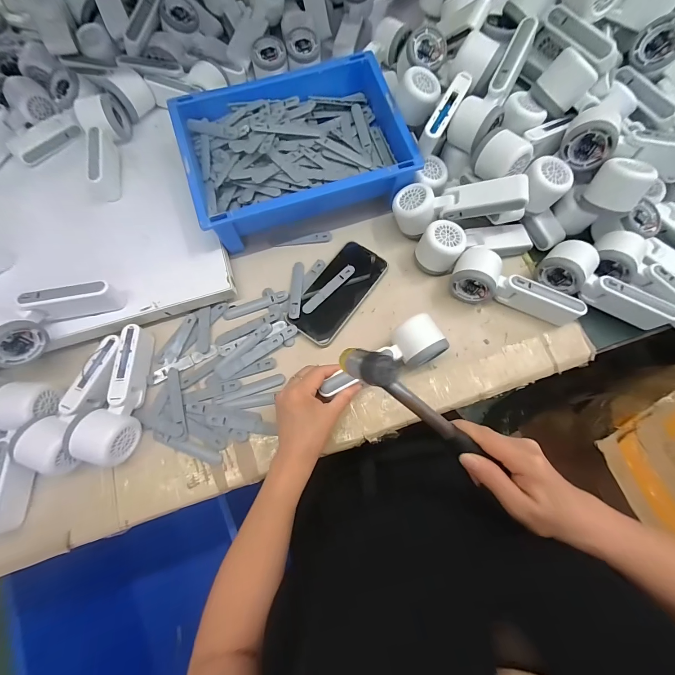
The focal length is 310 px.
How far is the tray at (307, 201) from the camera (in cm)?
45.6
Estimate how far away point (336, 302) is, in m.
0.436
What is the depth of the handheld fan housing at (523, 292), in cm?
41.3
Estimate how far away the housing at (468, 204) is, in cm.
43.0
